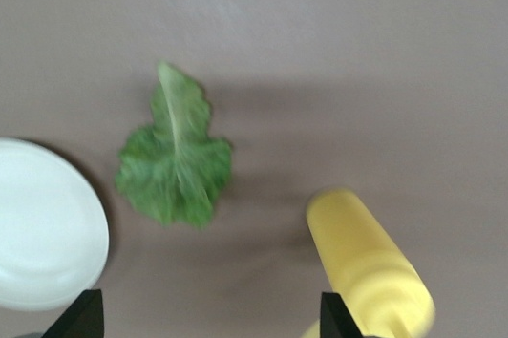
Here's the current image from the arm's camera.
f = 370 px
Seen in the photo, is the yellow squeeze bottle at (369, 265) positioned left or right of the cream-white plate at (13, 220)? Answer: right
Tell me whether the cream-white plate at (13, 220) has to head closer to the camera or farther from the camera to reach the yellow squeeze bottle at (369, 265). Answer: closer
